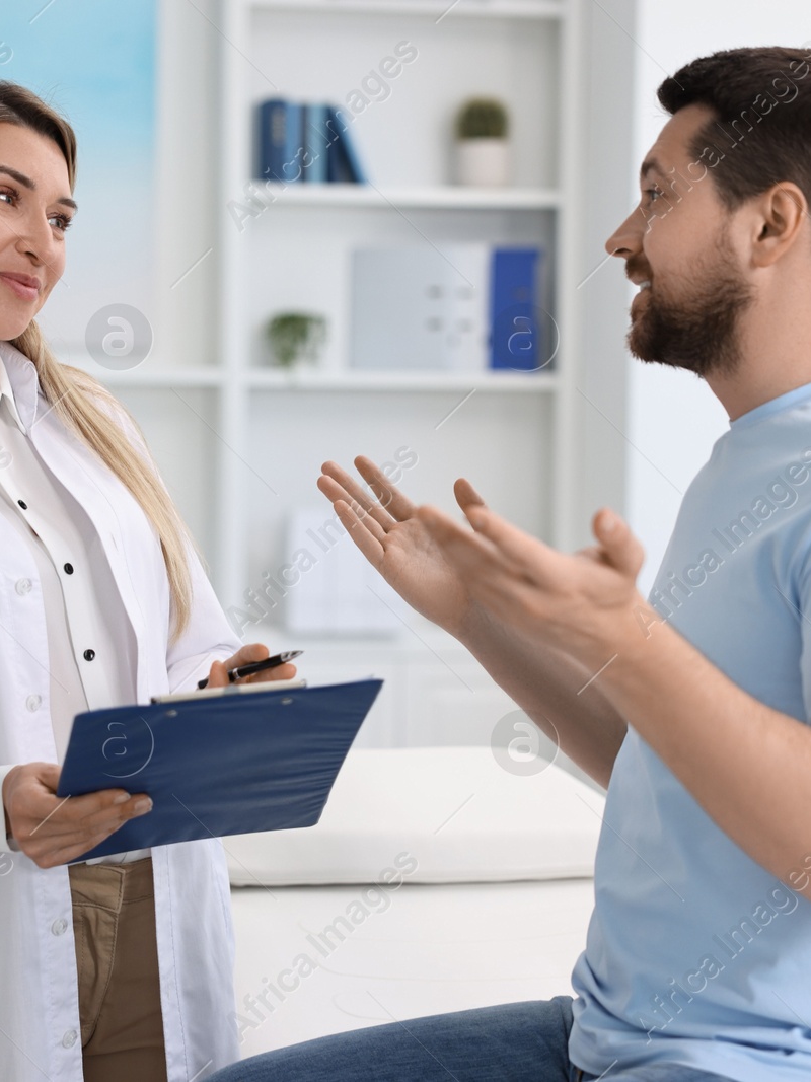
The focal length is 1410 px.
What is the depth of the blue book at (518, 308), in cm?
372.9
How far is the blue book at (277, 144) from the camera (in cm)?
360.9
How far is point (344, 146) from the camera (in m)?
3.666
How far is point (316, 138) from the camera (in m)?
3.650
